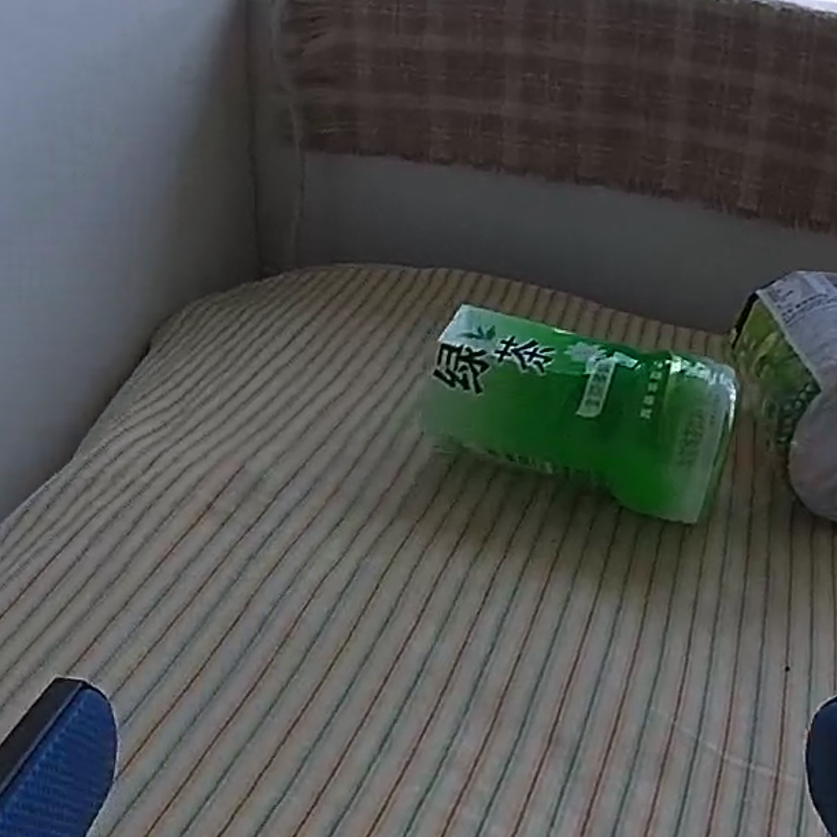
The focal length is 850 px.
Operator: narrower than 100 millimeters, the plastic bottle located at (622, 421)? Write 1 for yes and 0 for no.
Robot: 1
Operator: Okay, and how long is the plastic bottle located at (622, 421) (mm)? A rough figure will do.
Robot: ~114 millimeters
